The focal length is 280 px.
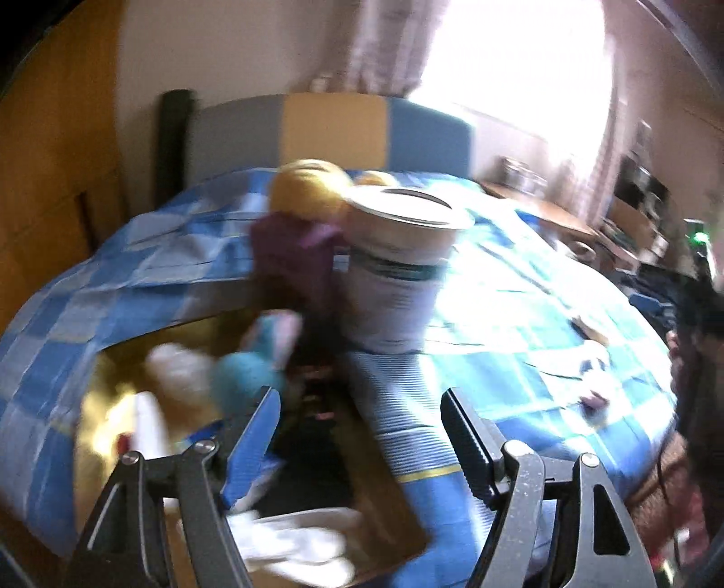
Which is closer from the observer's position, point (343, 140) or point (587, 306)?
point (587, 306)

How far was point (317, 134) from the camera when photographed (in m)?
0.805

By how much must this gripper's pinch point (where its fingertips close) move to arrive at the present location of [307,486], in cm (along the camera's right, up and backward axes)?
(-3.8, -9.0, -4.3)

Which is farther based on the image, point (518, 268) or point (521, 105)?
point (521, 105)

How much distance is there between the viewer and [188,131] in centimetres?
71.2

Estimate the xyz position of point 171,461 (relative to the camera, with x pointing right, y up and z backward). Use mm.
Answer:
(-60, -46, -64)

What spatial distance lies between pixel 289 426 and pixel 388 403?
0.103 m

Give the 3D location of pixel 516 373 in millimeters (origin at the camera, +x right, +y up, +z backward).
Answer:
(202, -74, -310)

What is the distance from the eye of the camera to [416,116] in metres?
0.826

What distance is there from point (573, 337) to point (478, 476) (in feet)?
1.500

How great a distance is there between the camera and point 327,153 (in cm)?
83.9

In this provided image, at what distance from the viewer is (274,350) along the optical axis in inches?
9.22

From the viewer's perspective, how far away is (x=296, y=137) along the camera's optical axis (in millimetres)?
798

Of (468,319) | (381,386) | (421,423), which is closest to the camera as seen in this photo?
(421,423)

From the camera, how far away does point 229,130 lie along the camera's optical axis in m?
0.743

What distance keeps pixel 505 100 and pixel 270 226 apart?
159.0 centimetres

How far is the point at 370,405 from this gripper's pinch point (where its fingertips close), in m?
0.139

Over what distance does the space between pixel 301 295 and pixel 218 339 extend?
0.362 ft

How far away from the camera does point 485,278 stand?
479 mm

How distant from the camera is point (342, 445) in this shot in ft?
0.646

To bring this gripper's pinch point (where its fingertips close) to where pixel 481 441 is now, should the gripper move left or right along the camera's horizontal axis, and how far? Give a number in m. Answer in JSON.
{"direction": "right", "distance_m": 0.039}

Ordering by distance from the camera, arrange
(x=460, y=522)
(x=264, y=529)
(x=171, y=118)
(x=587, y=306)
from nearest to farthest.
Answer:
(x=264, y=529), (x=460, y=522), (x=587, y=306), (x=171, y=118)

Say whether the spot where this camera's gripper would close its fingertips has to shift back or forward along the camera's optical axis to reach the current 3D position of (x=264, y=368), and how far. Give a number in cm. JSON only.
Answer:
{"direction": "forward", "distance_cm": 8.3}

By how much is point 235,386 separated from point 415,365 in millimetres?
199

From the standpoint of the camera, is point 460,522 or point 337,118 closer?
point 460,522

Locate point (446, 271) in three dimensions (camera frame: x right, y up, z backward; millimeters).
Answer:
(88, 45, -270)

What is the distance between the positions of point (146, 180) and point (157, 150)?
0.277m
